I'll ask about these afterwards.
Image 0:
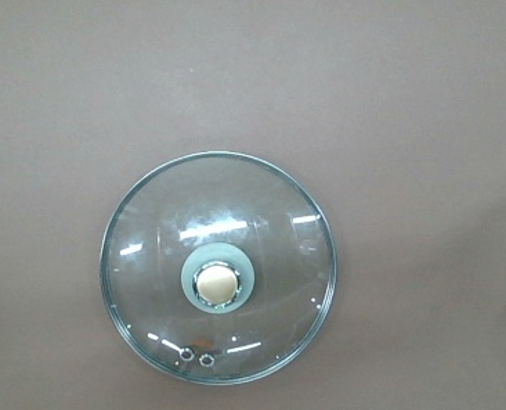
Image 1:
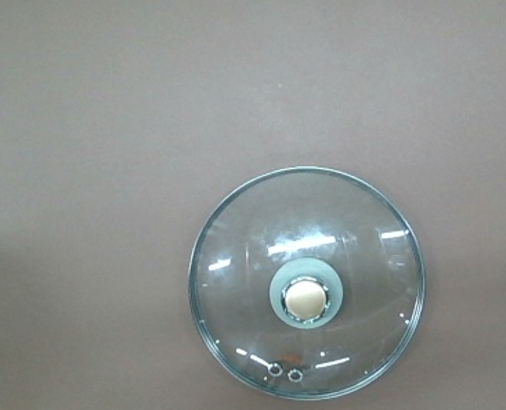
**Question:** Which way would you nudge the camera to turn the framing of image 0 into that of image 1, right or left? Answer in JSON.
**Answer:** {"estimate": "left"}

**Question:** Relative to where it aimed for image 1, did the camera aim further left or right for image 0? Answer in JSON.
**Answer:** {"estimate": "right"}

